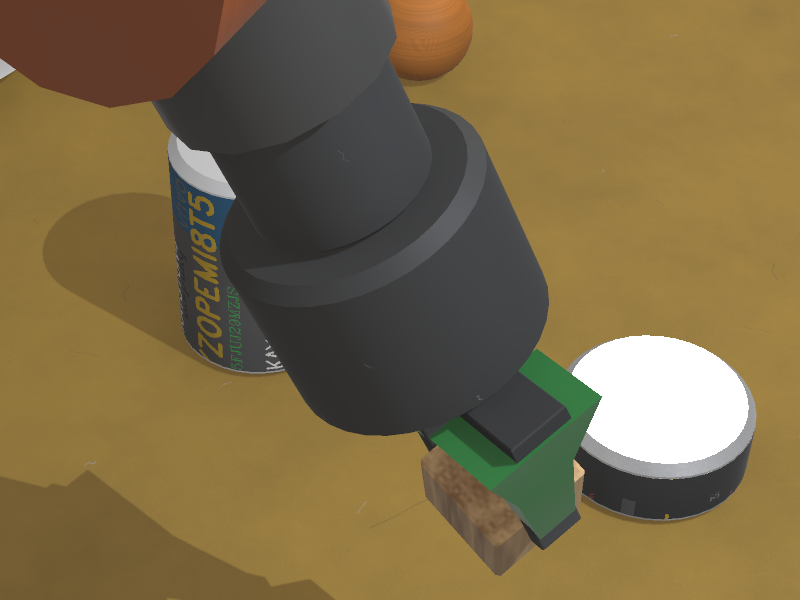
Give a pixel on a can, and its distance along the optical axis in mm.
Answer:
(663, 428), 768 mm

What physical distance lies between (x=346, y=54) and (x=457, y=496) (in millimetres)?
180

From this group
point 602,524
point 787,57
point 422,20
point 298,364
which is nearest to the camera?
point 298,364

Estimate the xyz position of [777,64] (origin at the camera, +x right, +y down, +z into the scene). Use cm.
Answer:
(21.3, -13.3, 102.9)

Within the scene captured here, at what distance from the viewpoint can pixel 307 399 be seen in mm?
541

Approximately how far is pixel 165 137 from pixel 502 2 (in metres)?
0.229

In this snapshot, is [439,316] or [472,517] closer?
[439,316]

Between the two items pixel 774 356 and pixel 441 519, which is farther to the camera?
pixel 774 356

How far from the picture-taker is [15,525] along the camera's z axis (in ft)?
2.514

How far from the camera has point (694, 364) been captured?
0.797 m

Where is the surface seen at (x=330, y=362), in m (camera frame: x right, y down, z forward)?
(-0.019, 0.017, 0.511)

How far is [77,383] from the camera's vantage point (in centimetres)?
82.9

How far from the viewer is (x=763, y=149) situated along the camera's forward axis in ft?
3.183

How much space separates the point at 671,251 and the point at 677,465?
0.592 ft

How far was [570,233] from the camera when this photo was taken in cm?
91.5

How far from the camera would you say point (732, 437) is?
765mm

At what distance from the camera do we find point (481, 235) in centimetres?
50.3

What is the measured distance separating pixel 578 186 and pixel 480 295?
445mm
